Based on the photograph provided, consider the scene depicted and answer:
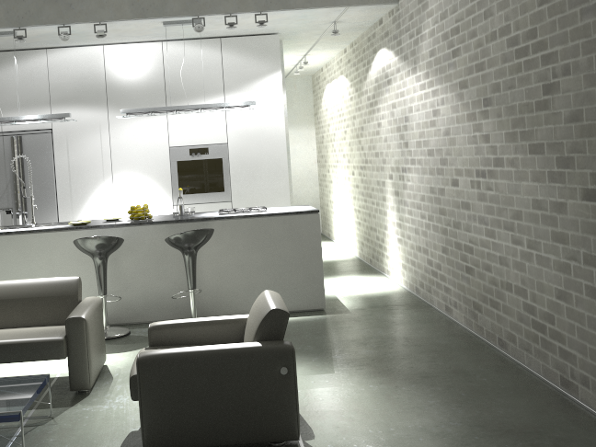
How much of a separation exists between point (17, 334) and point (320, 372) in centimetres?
212

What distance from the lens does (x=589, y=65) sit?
4.37m

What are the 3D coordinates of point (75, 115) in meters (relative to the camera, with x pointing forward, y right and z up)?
(9.47, -2.64, 1.28)

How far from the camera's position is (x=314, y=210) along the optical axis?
7.95 meters

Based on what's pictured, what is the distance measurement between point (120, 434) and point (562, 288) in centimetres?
272

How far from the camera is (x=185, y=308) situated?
788cm

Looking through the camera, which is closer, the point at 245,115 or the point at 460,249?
the point at 460,249

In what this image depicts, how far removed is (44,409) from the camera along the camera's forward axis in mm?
5223

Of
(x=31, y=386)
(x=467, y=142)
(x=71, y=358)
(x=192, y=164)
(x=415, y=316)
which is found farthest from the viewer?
(x=192, y=164)

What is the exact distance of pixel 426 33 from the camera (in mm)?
7376

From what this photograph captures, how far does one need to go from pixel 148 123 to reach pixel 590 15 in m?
6.22

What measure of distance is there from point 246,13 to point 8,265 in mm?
3422

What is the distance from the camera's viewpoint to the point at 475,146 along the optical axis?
6296 millimetres

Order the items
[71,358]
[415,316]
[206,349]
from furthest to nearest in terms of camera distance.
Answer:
[415,316] → [71,358] → [206,349]

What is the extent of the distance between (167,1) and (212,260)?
264 cm

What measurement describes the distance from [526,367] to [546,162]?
57.0 inches

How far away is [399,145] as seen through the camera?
8762 mm

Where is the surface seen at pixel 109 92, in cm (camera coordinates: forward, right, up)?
(949, -223, 156)

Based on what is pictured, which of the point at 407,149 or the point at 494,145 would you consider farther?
the point at 407,149

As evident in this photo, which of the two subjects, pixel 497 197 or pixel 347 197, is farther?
pixel 347 197

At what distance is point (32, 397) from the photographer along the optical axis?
15.1ft

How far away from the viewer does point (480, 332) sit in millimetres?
6584

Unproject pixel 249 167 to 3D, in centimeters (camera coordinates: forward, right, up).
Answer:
(973, -58, 67)
